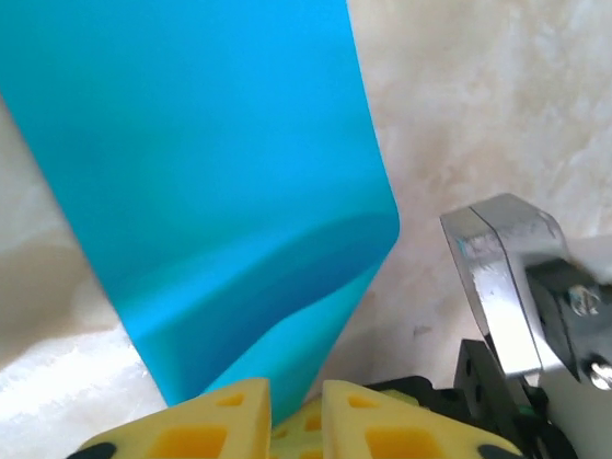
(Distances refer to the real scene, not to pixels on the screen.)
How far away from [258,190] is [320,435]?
0.08 meters

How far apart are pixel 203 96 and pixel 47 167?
0.135 feet

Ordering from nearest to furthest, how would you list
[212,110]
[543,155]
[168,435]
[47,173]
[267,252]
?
[168,435]
[47,173]
[212,110]
[267,252]
[543,155]

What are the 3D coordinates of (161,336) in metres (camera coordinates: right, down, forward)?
(-0.041, 0.030, 0.119)

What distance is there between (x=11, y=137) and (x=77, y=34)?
0.03m

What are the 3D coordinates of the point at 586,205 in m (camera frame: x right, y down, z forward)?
(0.185, -0.016, 0.288)

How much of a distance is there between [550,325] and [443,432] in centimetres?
3.7

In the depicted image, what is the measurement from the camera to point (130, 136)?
103mm

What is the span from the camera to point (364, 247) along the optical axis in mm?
163

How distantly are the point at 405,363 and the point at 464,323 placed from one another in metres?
0.05

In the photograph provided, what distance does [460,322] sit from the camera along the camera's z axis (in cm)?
22.0

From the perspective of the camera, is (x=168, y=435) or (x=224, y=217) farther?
(x=224, y=217)

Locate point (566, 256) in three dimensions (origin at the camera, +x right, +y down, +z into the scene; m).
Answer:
(0.053, 0.006, 0.088)

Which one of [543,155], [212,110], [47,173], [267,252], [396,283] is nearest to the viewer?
[47,173]

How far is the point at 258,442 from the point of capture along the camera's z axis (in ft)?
0.23

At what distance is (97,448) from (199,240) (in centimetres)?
6.6

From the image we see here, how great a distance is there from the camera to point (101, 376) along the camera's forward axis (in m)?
0.11

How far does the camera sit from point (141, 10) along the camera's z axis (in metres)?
0.10

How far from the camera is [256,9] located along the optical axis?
116 mm

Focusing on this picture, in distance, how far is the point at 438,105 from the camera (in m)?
0.17

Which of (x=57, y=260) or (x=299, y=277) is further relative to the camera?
(x=299, y=277)

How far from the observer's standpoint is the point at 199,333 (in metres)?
0.13

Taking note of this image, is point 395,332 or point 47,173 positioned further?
point 395,332
